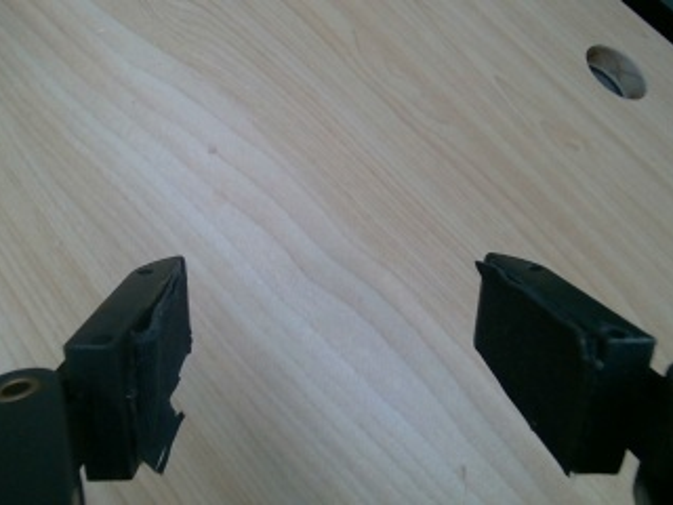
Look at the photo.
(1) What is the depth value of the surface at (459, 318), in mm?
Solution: approximately 208 mm
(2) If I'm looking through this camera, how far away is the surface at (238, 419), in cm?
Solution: approximately 15.9 cm
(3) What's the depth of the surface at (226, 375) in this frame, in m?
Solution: approximately 0.163 m
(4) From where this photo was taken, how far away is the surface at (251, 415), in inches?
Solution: approximately 6.3 in
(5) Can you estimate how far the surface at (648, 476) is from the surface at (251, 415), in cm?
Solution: approximately 12.2 cm
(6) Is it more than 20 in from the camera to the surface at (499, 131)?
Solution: no
